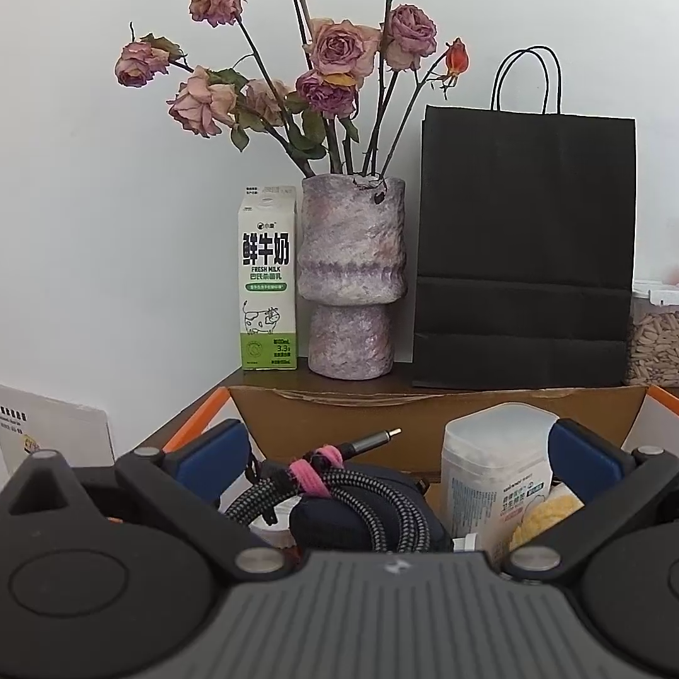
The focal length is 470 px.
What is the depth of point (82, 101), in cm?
65.9
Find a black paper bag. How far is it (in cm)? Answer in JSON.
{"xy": [527, 202], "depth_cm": 51.8}
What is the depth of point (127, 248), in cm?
69.3
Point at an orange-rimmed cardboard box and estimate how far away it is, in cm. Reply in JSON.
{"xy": [289, 423], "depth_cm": 33.0}
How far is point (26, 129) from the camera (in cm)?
67.9
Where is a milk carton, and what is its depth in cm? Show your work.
Position in the image: (268, 326)
Edges: (266, 187), (267, 369)
Apparent size = sqrt((267 - 266)^2 + (369 - 187)^2) = 182 px
Real size: about 23.6 cm
Depth = focal length * real size / apparent size = 470 * 23.6 / 182 = 60.9 cm
